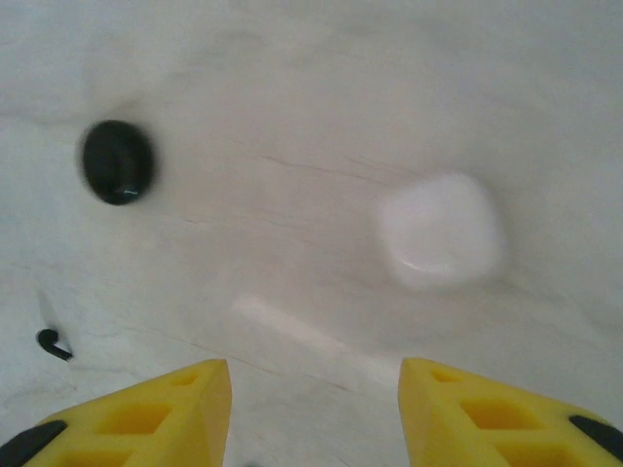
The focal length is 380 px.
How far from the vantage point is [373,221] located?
0.585ft

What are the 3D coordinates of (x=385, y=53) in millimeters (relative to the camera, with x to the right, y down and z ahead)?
(34, -77, 161)

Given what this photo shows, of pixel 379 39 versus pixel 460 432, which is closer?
pixel 460 432

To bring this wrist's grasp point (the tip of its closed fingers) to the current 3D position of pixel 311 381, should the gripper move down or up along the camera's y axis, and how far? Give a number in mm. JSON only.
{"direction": "down", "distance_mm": 46}

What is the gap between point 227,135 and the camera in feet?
0.662

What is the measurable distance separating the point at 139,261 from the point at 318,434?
154mm

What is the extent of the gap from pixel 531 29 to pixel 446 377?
0.435ft

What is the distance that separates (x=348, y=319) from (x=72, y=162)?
21.1 cm

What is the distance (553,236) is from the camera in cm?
15.0

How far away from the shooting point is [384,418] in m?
0.197

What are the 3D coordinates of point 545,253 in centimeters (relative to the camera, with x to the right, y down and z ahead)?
(9.5, 0.7, 15.2)

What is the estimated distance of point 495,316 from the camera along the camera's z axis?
0.539 ft

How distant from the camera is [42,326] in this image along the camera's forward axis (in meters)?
0.310

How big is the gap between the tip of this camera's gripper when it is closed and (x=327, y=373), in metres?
0.120

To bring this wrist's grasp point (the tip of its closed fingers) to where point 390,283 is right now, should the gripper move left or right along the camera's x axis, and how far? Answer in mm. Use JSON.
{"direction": "right", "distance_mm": 38}

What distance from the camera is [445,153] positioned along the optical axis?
0.160m

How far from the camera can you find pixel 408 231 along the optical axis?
172mm

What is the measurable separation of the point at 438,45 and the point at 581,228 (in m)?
0.091

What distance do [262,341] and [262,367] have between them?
17 millimetres

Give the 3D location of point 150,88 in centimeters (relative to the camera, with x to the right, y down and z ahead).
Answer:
(-8.9, -8.4, 21.6)

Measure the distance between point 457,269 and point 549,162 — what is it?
5.5cm

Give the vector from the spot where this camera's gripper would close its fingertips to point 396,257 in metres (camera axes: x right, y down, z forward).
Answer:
(0.040, -0.025, 0.085)

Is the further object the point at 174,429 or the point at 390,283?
the point at 390,283

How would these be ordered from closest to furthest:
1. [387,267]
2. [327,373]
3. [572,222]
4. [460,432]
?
1. [460,432]
2. [572,222]
3. [387,267]
4. [327,373]

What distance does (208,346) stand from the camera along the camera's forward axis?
238mm

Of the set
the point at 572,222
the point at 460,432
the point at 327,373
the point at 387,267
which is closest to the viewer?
the point at 460,432

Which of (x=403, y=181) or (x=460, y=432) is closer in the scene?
(x=460, y=432)
